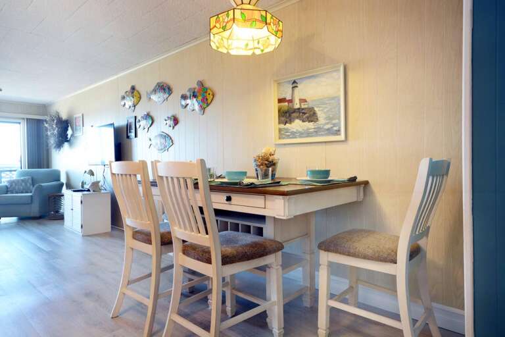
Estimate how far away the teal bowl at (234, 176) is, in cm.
199.0
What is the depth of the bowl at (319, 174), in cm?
198.0
